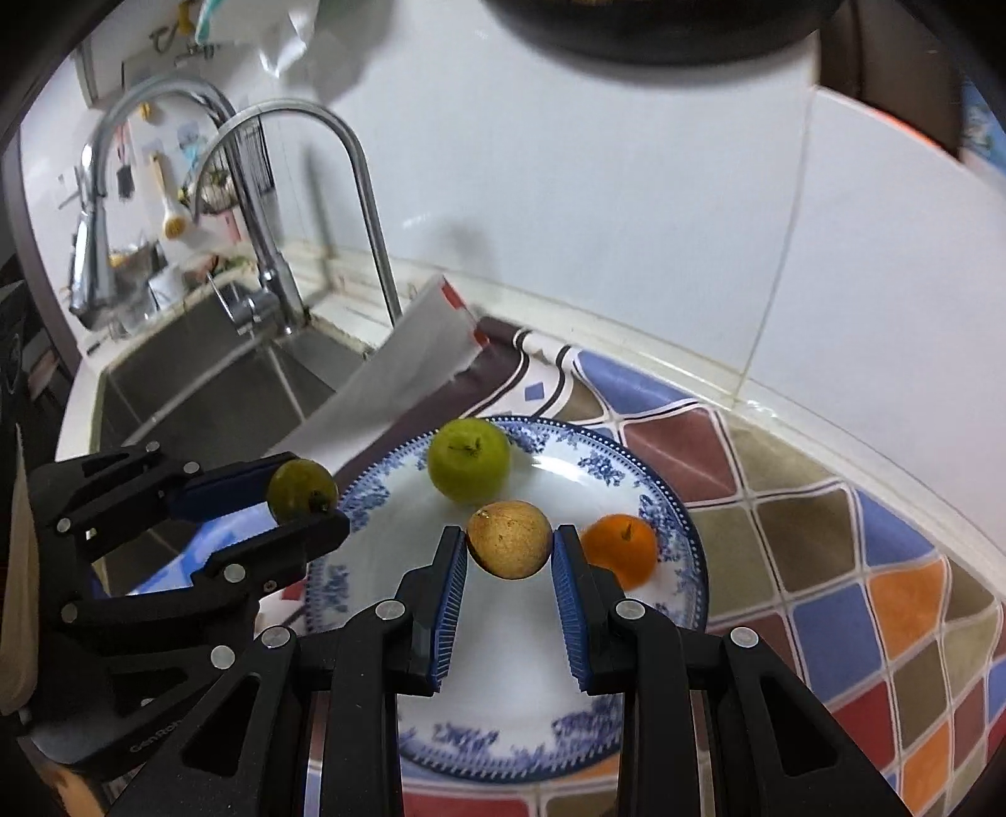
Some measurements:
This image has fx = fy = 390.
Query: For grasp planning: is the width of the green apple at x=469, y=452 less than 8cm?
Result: Yes
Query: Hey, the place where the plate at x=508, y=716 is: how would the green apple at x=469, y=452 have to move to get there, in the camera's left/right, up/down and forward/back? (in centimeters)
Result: Right by 2.1cm, down by 12.1cm and back by 6.2cm
